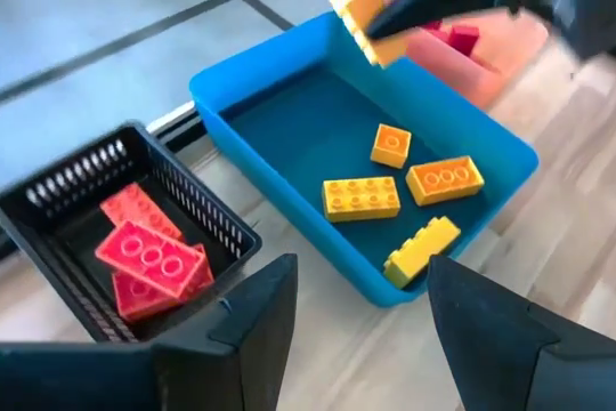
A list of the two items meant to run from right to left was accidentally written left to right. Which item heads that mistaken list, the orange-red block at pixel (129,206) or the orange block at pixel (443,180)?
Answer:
the orange-red block
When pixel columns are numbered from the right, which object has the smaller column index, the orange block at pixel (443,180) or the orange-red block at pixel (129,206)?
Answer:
the orange block
